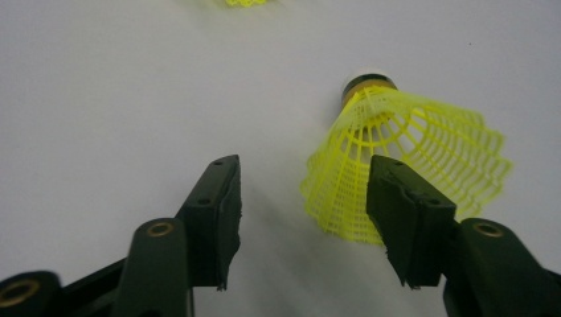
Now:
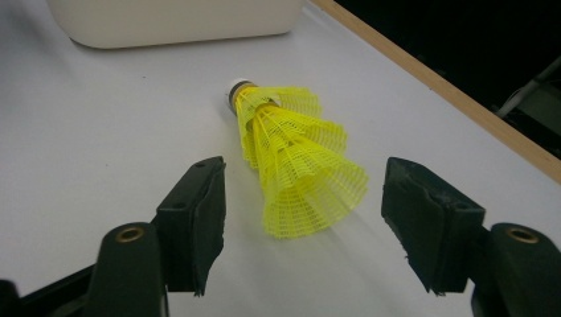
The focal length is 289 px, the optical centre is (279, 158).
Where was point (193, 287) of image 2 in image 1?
on the gripper
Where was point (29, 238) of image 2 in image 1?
[28, 14]
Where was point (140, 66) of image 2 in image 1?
out of view
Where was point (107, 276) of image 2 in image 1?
on the gripper
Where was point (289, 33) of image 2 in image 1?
out of view
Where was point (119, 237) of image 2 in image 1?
on the gripper
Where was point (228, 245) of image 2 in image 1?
[215, 24]
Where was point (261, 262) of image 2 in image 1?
[248, 35]
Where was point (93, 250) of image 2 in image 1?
[89, 24]
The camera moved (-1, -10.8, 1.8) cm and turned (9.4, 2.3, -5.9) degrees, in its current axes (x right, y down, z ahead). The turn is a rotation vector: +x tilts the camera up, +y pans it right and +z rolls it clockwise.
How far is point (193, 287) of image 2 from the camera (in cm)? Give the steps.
Same point in image 1: it moves with the camera, so can't triangulate
Depth by eye: about 6.9 cm
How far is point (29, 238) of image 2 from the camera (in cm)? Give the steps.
Same point in image 1: (28, 14)
Lens distortion: small
Corrected for the turn = (28, 14) rotated by (-9.4, -2.3, 5.9) degrees = (40, 41)
Parallax in y = 41 - 238 = -197 px
Pixels from centre = 41 - 158 = -117 px
Depth = (focal length * move down - pixels from centre * move ahead) / parallax = (289 * (-10.8) - (-117) * 1.8) / (-197) = (-3121.2 - (-210.6)) / (-197) = -2910.6 / (-197) = 14.8 cm
